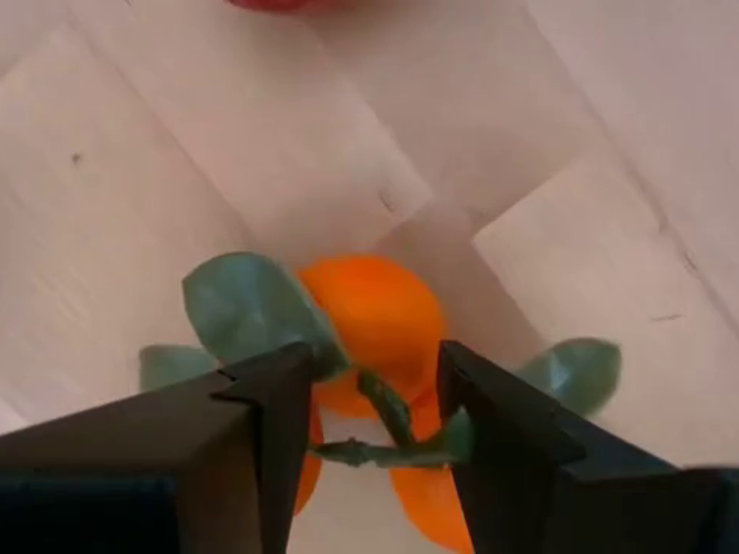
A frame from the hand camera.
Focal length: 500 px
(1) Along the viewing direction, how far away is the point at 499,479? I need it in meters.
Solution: approximately 0.072 m
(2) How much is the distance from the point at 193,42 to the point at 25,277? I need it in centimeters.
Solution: approximately 8.4 cm
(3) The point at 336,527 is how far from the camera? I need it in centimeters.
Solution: approximately 15.8 cm
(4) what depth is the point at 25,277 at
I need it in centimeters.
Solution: approximately 13.9 cm
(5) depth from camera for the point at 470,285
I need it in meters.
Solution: approximately 0.147 m
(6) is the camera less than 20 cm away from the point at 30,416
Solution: yes
